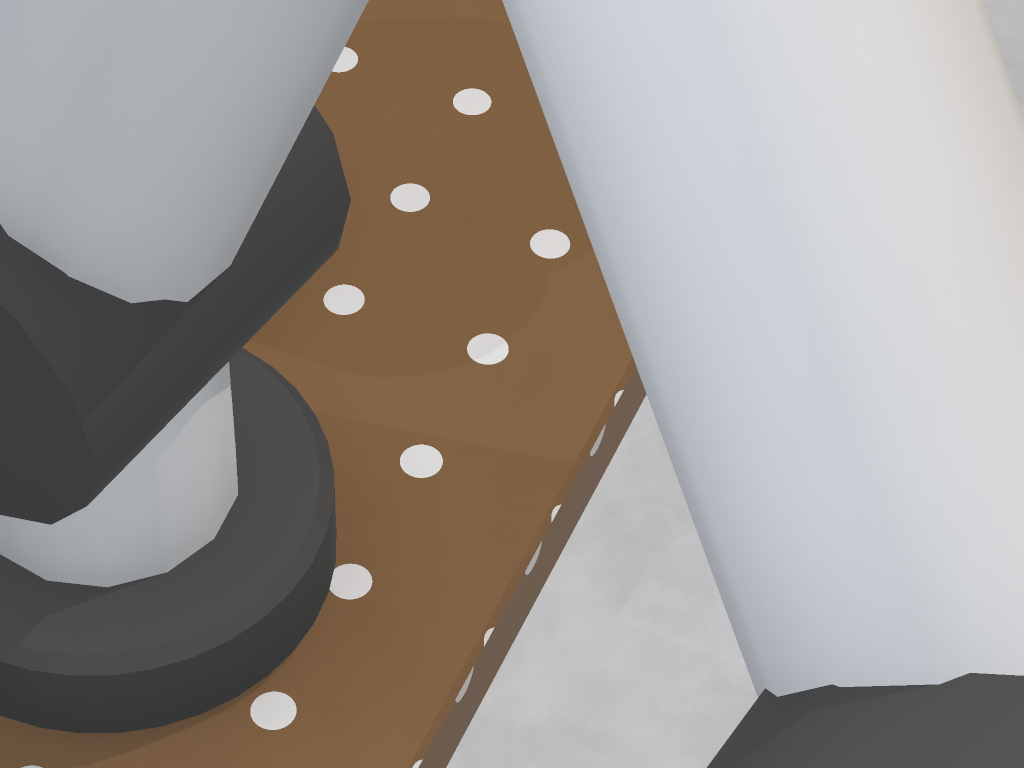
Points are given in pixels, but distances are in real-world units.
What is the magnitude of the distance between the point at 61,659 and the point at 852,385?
36.3 centimetres

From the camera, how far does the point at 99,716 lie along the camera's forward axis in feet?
2.547

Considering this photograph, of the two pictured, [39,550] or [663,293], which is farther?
[39,550]

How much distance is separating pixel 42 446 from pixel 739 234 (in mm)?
287

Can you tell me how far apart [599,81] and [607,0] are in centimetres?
1.4

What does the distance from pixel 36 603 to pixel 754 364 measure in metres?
0.363

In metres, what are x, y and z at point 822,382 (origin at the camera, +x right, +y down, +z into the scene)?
(0.048, 0.000, 0.450)

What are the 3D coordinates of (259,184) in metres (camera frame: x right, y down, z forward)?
(-0.058, -0.046, 0.660)

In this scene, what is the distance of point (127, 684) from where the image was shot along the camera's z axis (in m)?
0.766

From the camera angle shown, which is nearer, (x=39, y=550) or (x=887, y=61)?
(x=887, y=61)

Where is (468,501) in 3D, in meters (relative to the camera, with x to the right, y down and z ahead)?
(-0.013, 0.034, 0.842)

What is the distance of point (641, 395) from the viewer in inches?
35.47

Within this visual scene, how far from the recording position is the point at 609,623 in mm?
1675

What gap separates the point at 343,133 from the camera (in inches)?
37.03

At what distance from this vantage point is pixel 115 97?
2.001 feet

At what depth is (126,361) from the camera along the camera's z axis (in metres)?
0.682

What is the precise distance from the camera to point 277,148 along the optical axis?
64.7 cm

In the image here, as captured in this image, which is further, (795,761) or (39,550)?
(39,550)

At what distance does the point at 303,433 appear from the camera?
0.812 metres

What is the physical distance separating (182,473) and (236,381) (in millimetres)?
72

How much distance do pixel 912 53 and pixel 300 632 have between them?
1.283ft
